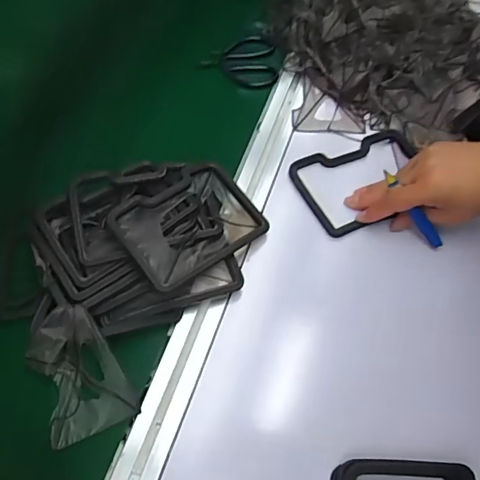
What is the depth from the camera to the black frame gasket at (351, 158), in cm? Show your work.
Edge pixels: (303, 199), (414, 148)
Physical size parallel to the image plane ≈ 13.9 cm
Size in the image = √((414 - 303)² + (199 - 148)²) = 122 px
Focal length ≈ 470 px
Depth = focal length × physical size / size in the image = 470 × 13.9 / 122 = 53.5 cm
